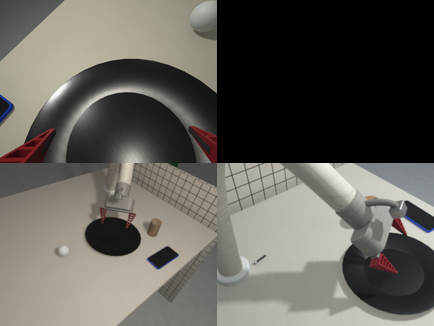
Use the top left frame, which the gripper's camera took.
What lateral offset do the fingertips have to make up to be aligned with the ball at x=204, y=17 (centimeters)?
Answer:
Roughly 14.2 cm to the right.
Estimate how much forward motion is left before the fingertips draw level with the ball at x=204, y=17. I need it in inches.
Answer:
Around 5.5 in forward.
